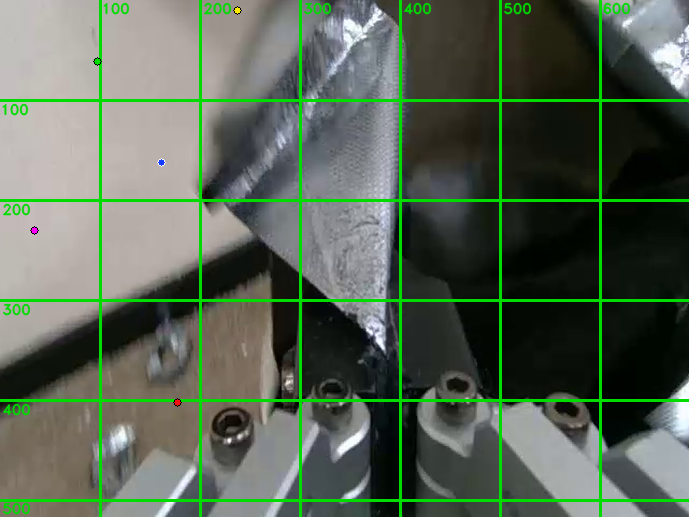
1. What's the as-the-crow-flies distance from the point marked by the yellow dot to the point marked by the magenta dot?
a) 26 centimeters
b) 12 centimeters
a)
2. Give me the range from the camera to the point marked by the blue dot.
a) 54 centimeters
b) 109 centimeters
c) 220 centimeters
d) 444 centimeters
a)
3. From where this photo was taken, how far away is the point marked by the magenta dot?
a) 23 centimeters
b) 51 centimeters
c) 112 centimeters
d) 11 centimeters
b)
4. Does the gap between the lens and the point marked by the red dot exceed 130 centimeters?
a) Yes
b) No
b)
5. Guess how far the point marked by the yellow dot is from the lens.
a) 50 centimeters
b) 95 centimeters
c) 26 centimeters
a)
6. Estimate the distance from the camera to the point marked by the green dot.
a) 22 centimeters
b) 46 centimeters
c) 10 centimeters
b)
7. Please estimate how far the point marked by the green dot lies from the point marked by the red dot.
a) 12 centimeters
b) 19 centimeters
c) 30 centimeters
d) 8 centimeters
c)
